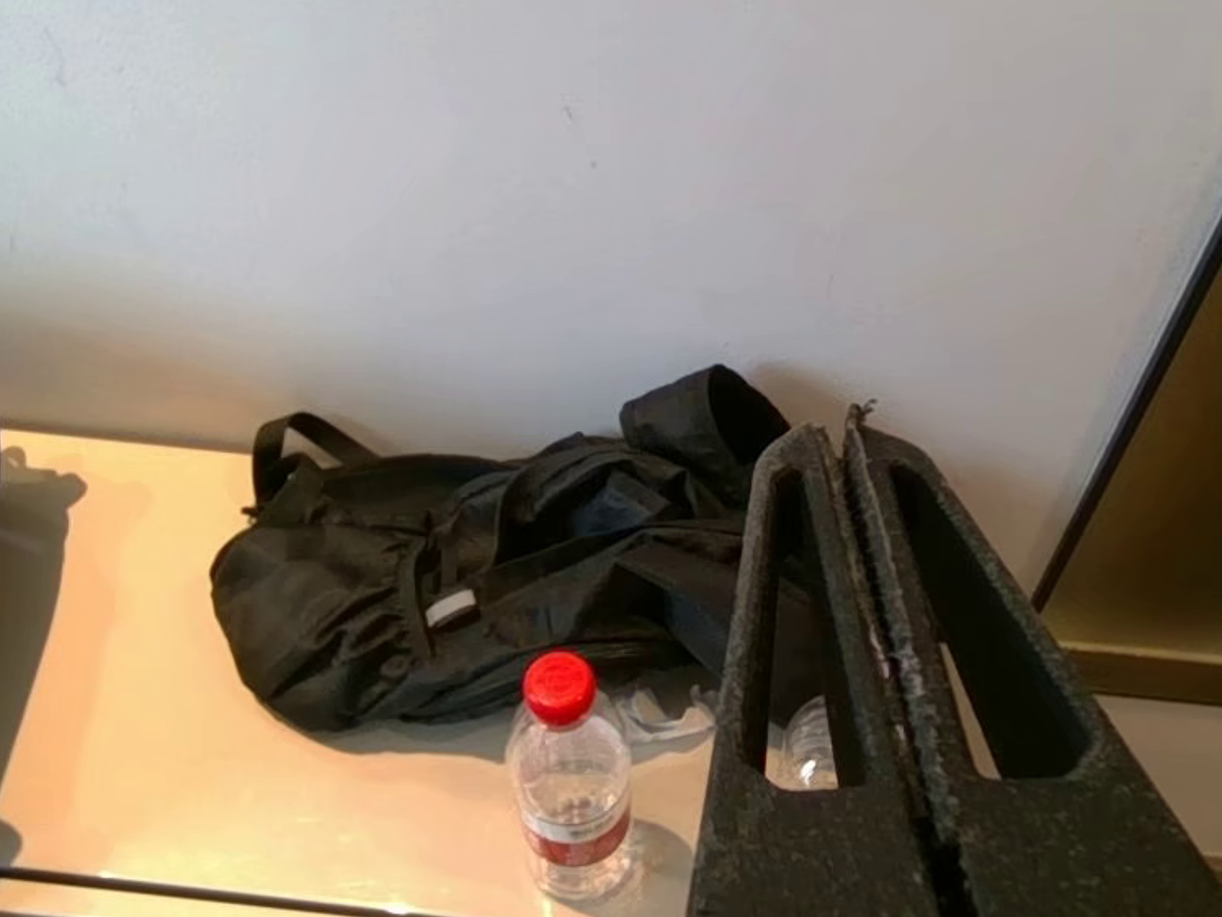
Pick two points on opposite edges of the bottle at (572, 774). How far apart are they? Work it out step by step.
Physical size: about 6.1 cm
Edge pixels: (516, 787), (629, 762)
Size in the image = sqrt((629 - 516)^2 + (787 - 762)^2) = 116 px
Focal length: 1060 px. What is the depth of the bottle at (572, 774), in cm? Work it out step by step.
Depth = focal length * physical size / size in the image = 1060 * 6.1 / 116 = 55.7 cm
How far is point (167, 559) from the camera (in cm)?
82.7
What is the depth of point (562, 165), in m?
0.675
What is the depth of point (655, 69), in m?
0.620
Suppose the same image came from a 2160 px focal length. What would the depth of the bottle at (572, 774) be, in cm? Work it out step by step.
Depth = focal length * physical size / size in the image = 2160 * 6.1 / 116 = 113.6 cm
